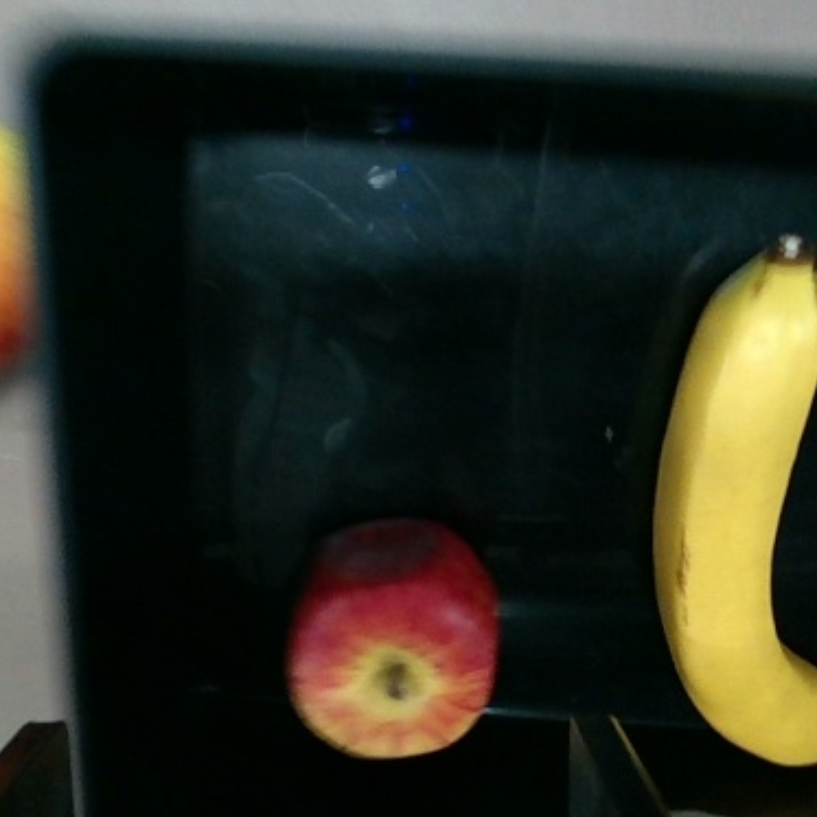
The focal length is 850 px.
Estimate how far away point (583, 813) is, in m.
0.140
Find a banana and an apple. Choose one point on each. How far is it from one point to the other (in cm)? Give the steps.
Banana: at (745, 395), depth ≈ 25.4 cm
Apple: at (395, 627), depth ≈ 25.1 cm
Difference across the image ≈ 12.6 cm
Depth difference = 25.4 − 25.1 = 0.3 cm
Total distance = √(difference across the image² + depth difference²) = √(12.6² + 0.3²) = 12.6 cm
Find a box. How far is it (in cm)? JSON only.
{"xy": [360, 285], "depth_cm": 28.1}
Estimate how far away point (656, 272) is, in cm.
27.7
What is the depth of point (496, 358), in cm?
28.8
